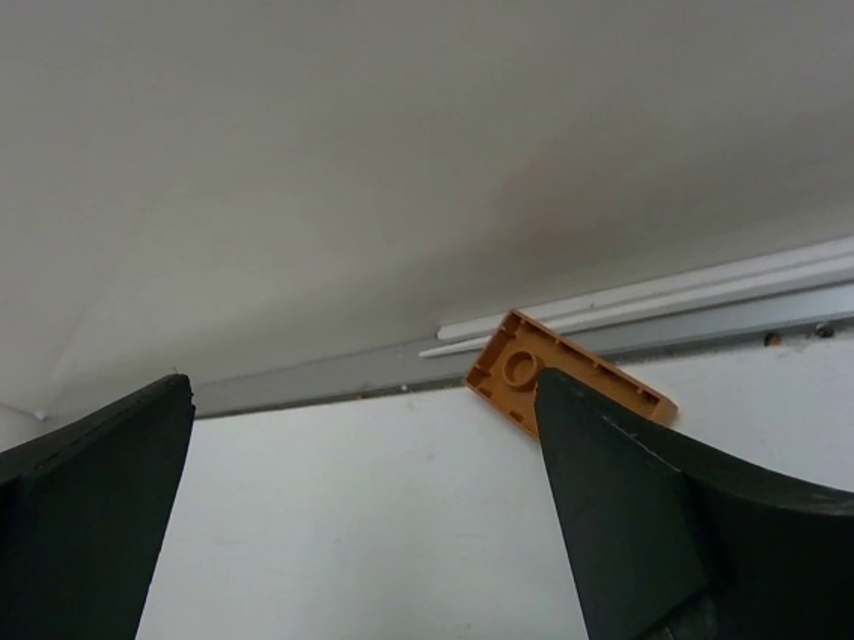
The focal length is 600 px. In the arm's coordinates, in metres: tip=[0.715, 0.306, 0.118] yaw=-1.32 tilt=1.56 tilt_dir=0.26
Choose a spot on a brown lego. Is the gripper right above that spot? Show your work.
Brown lego: at (503, 377)
Spot straight below the gripper: (521, 474)
Gap right in the image ≈ 0.005 m (measured in the arm's xy plane; from this camera angle, the point appears left of the landing spot)
Gap up in the image ≈ 0.030 m
Image right, in the arm's axes = (cos(yaw), sin(yaw)) = (cos(-1.32), sin(-1.32)) = (0.248, -0.969)
Image up, in the arm's axes = (-sin(yaw), cos(yaw)) = (0.969, 0.248)
Move = gap right × image right + gap up × image up = 0.005 × (0.248, -0.969) + 0.030 × (0.969, 0.248) = (0.030, 0.003) m
Goal = tip + move = (0.715, 0.306) + (0.030, 0.003) = (0.745, 0.309) m
Distance to move = √(0.030² + 0.003²) = 0.030 m
Lined up (within 0.02 m)? 0.030 ≥ 0.02, so no
